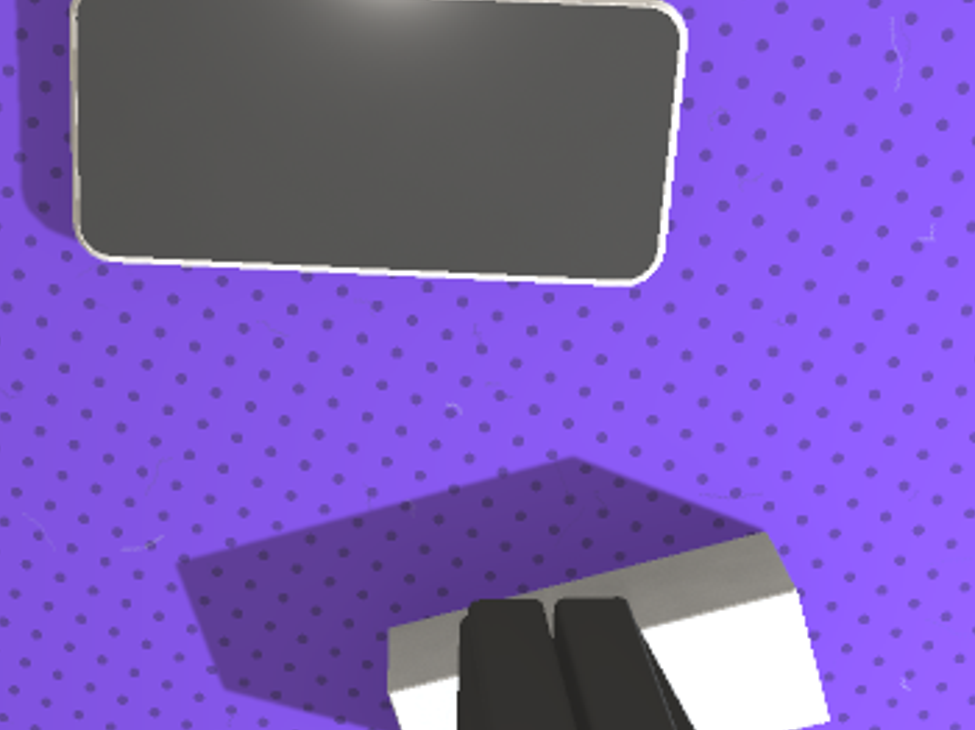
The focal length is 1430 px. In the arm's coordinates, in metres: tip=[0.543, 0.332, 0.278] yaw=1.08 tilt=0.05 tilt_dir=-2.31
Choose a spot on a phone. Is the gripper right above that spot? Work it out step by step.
Phone: at (374, 126)
Going straight down, the gripper lands at: (451, 114)
Error right in the picture: about -0.018 m
Error up in the picture: about -0.003 m
Picture right, in the arm's axes = (cos(yaw), sin(yaw)) = (cos(1.08), sin(1.08)) = (0.471, 0.882)
Picture up, in the arm's axes = (-sin(yaw), cos(yaw)) = (-0.882, 0.471)
Move = error right * picture right + error up * picture up = -0.018 * (0.471, 0.882) + (-0.003) * (-0.882, 0.471) = (-0.006, -0.017) m
New position = tip + move = (0.543, 0.332) + (-0.006, -0.017) = (0.537, 0.315) m
Distance to move = sqrt((-0.006)^2 + (-0.017)^2) = 0.018 m
Lined up (within 0.02 m)? 0.018 < 0.02, so yes
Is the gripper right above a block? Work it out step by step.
Block: at (695, 628)
Going straight down, the gripper lands at: (451, 114)
Error right in the picture: about 0.060 m
Error up in the picture: about -0.125 m
Picture right, in the arm's axes = (cos(yaw), sin(yaw)) = (cos(1.08), sin(1.08)) = (0.471, 0.882)
Picture up, in the arm's axes = (-sin(yaw), cos(yaw)) = (-0.882, 0.471)
Move = error right * picture right + error up * picture up = 0.060 * (0.471, 0.882) + (-0.125) * (-0.882, 0.471) = (0.139, -0.006) m
New position = tip + move = (0.543, 0.332) + (0.139, -0.006) = (0.682, 0.326) m
Distance to move = sqrt(0.139^2 + (-0.006)^2) = 0.139 m
Lined up (within 0.02 m)? 0.139 >= 0.02, so no
